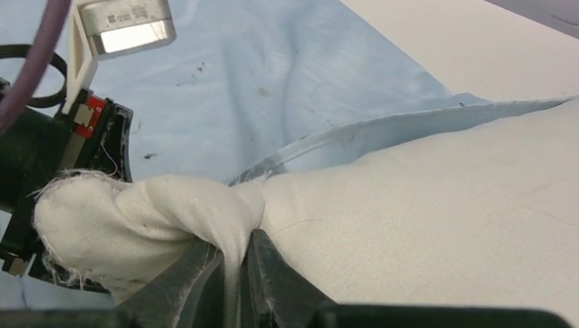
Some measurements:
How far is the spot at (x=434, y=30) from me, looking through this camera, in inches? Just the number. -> 20.3
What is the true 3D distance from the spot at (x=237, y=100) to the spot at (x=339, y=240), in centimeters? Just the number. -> 29.2
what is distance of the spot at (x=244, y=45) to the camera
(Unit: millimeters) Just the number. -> 481
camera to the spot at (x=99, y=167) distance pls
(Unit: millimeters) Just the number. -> 211
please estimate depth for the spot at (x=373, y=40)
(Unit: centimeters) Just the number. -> 49.0
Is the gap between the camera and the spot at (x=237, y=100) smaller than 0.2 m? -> no
